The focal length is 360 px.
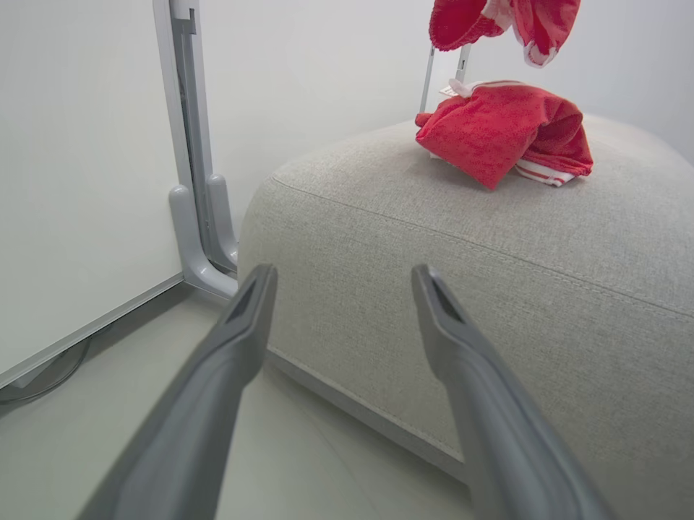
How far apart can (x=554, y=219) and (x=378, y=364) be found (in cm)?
21.2

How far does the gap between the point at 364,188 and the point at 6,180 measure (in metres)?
0.406

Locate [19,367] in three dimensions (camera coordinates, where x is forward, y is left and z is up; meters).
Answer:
(0.466, 0.436, -0.144)

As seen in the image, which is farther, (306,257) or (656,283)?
(306,257)

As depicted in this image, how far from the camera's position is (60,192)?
0.443 m

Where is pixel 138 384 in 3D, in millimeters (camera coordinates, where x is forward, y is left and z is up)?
(545, 318, -191)

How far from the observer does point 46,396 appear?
51.3 centimetres

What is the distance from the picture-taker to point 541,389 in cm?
27.2

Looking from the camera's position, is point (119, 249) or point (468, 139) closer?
point (468, 139)

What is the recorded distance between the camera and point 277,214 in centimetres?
38.4

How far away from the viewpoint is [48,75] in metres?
0.390

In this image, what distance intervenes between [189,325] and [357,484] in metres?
0.406

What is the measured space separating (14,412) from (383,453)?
51.8 centimetres

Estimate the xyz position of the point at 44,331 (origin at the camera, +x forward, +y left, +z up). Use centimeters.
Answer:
(48.1, 41.3, -9.8)

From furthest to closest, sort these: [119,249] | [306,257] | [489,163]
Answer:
[119,249] > [306,257] > [489,163]

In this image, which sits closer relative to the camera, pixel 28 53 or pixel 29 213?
pixel 28 53

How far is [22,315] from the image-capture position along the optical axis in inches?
17.70

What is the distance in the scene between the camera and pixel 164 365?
580 mm

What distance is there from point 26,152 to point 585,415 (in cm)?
61.7

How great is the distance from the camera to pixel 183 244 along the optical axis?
63.9 cm

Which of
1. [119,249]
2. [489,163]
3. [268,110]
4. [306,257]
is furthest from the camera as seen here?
[268,110]

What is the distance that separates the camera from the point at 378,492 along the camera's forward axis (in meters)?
0.436

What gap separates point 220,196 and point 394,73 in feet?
2.510
